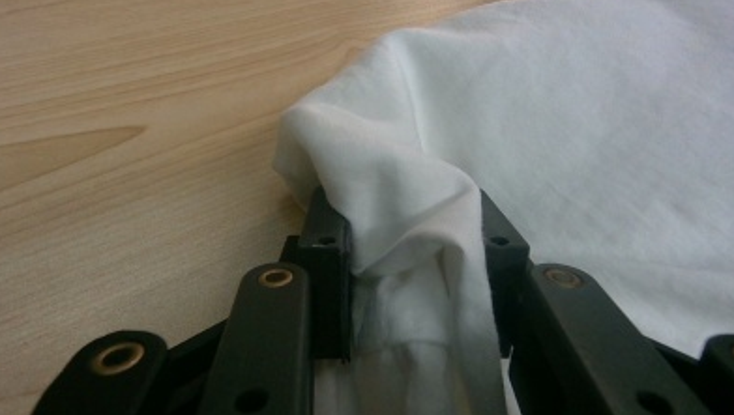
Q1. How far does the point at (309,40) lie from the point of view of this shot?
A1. About 141 millimetres from the camera.

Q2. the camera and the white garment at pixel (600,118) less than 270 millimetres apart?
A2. yes

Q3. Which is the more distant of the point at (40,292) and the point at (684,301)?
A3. I think the point at (684,301).

